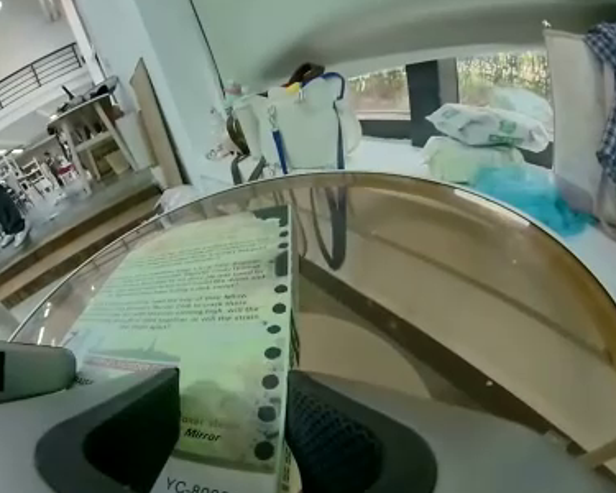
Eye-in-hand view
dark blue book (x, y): no dark blue book in this image
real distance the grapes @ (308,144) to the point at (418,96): no grapes in view
